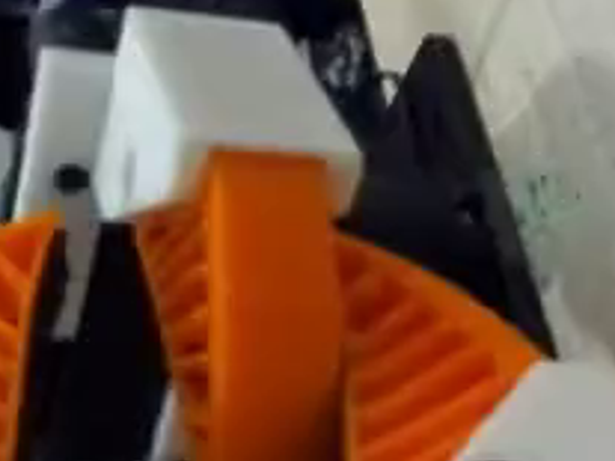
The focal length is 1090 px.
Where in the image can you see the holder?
(182,114)

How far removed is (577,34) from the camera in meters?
0.385

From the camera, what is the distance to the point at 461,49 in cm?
47.0

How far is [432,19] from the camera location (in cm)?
50.2

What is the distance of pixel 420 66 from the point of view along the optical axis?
48.5cm

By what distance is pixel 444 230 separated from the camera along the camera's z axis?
1.371 ft

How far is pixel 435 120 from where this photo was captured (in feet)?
1.539

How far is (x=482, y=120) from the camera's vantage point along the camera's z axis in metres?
0.449

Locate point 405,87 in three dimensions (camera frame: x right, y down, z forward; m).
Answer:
(0.043, -0.065, 0.500)

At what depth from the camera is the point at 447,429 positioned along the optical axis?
15.8cm
